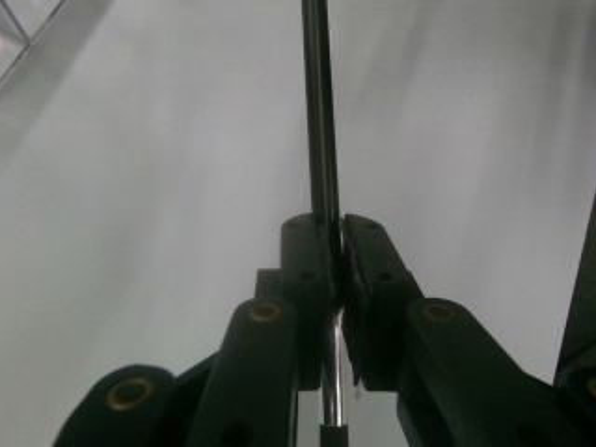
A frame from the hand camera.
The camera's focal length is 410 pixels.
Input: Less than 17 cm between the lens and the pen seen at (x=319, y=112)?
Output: Yes
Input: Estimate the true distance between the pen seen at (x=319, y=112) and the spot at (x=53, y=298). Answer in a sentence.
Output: I get 14.2 cm.
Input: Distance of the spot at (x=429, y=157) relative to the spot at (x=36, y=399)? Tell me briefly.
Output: approx 21.8 cm
